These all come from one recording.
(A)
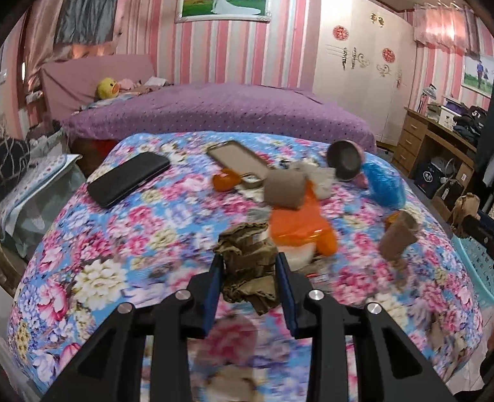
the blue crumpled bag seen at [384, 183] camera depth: 27 cm
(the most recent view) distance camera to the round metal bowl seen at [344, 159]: 35 cm
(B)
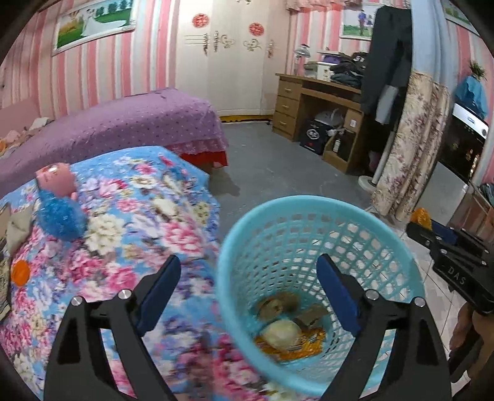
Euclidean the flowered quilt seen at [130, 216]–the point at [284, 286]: 31 cm
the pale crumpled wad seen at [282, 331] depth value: 29 cm
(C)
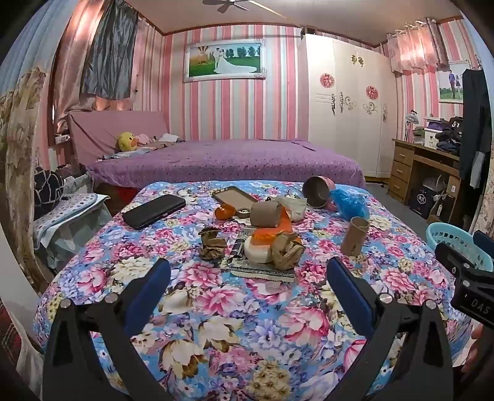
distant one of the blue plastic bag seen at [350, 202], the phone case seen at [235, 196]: The phone case
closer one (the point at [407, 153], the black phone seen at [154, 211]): The black phone seen at [154, 211]
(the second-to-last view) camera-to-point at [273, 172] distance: 138 cm
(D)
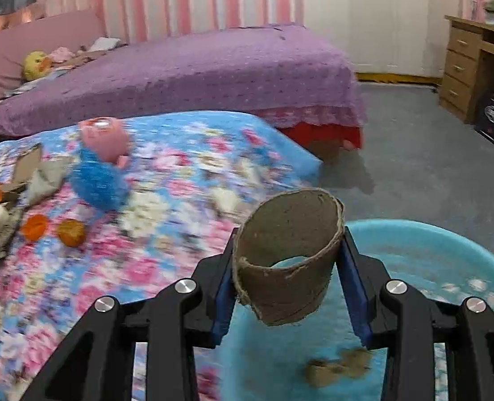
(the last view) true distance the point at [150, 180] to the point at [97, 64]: 172 cm
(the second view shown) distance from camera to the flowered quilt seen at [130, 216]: 20 cm
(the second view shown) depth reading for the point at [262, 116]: 259 cm
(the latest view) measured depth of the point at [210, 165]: 34 cm
